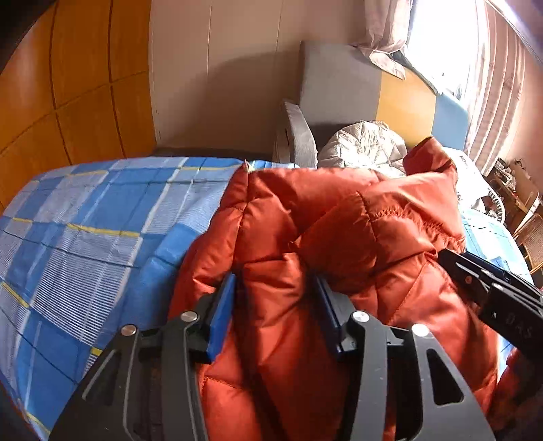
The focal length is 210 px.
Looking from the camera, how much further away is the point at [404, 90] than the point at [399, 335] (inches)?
approximately 25.3 inches
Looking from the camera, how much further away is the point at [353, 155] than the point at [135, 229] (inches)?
approximately 16.4 inches
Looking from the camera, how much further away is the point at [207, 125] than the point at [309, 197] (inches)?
approximately 41.3 inches
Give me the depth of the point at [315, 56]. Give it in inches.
approximately 26.7 inches
